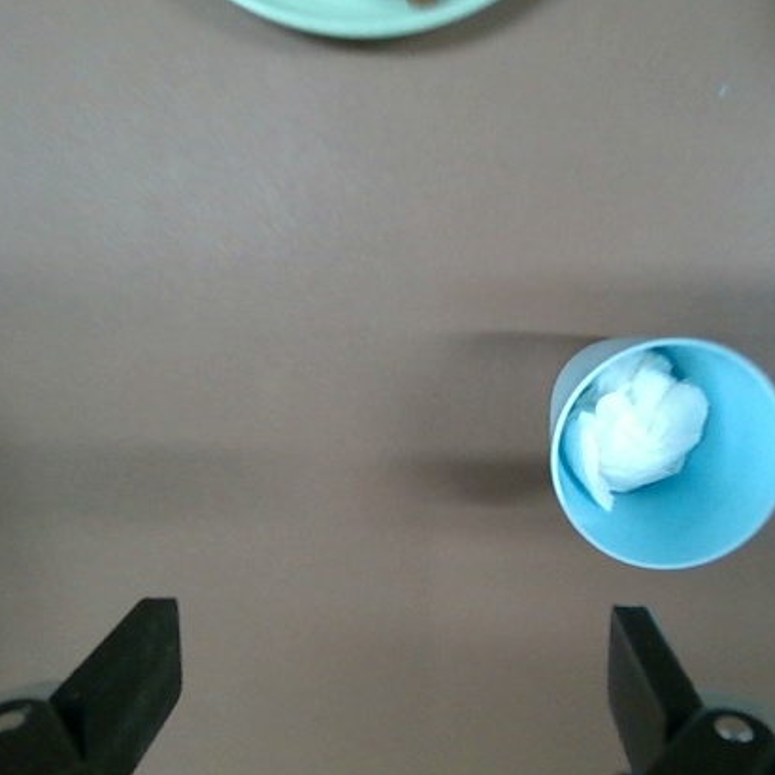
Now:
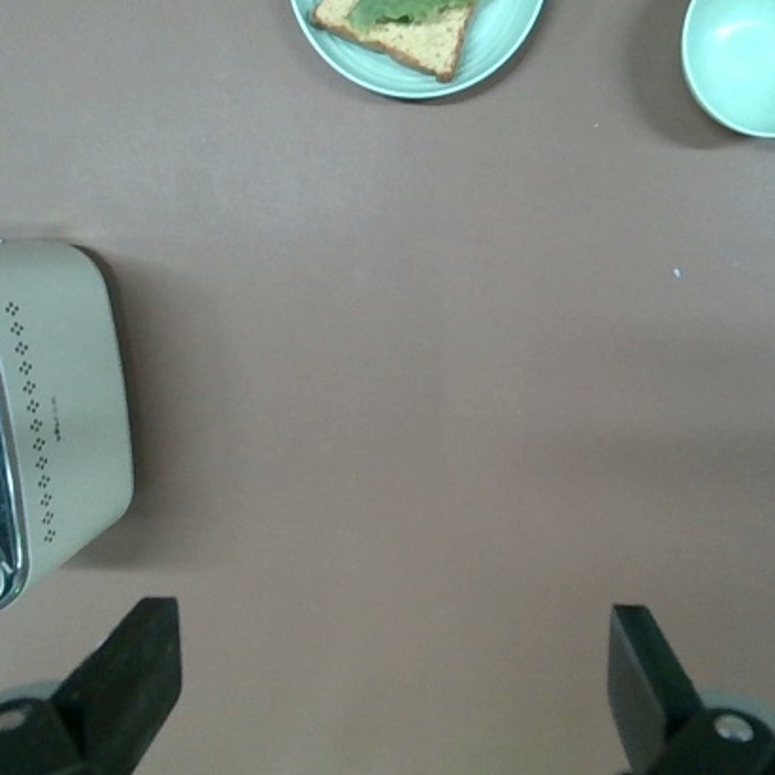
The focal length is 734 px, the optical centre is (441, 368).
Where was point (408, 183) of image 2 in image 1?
[355, 208]
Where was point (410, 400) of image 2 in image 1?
[368, 609]
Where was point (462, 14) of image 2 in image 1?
out of view
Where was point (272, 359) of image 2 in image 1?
[110, 537]
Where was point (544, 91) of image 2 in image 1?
[619, 24]
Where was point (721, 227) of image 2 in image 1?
out of view
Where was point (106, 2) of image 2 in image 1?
out of view
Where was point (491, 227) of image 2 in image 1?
[517, 290]
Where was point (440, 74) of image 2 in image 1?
out of view
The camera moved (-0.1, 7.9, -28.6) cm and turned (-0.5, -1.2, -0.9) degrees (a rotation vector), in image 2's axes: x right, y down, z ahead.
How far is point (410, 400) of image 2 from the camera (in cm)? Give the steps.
Same point in image 1: (368, 609)
Lens distortion: small
With the camera's turn undone = (368, 609) rotated by (0.5, 1.2, 0.9) degrees = (380, 600)
Shift in y = 600 - 400 = 200 px
Pixels from centre = 600 - 368 = 232 px
Depth = (focal length * move down - pixels from centre * move ahead) / shift = (734 * 7.9 - 232 * (-28.6)) / 200 = (5798.6 - (-6635.2)) / 200 = 12433.8 / 200 = 62.2 cm
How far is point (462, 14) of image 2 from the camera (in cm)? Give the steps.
Same point in image 1: out of view, so can't triangulate
Depth ≈ 54.2 cm
